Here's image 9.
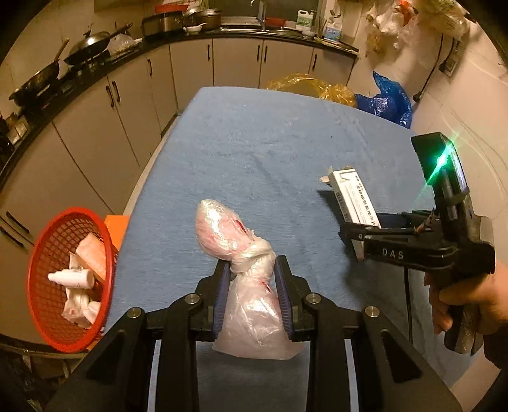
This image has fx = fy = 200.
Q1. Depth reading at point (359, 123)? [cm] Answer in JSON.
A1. {"estimate_cm": 39.2}

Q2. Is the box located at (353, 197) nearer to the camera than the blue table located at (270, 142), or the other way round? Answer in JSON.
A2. {"estimate": "box"}

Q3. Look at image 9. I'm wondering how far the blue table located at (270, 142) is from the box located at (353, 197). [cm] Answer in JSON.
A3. {"estimate_cm": 16.2}

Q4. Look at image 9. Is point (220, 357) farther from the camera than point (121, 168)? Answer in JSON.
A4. {"estimate": false}

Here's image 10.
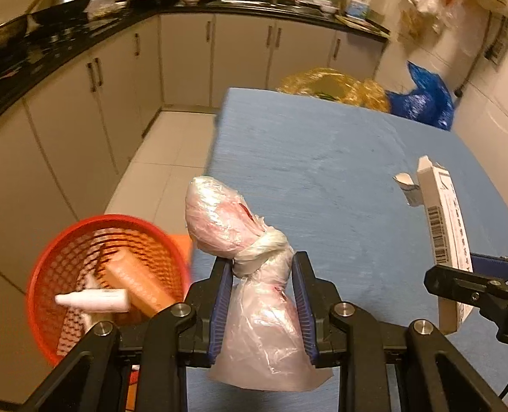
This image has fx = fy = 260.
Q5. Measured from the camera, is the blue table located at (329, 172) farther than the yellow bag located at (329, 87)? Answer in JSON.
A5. {"estimate": false}

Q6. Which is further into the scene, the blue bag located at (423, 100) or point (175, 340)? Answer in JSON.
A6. {"estimate": "blue bag located at (423, 100)"}

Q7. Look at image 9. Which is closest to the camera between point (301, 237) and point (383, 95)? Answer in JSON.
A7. {"estimate": "point (301, 237)"}

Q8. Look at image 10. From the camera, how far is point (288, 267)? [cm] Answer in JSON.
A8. {"estimate_cm": 11.5}

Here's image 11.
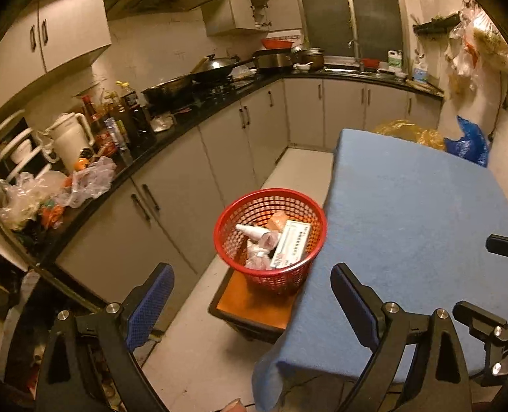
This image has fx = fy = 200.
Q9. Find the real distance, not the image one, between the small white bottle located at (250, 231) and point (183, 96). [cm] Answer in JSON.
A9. {"estimate_cm": 93.1}

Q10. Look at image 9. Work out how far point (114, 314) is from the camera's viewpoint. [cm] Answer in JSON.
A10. {"estimate_cm": 14.4}

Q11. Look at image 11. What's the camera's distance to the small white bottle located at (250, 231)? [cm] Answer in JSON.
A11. {"estimate_cm": 41.2}

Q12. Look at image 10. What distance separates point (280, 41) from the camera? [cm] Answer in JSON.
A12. {"estimate_cm": 135.5}

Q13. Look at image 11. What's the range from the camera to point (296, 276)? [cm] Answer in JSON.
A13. {"estimate_cm": 34.0}

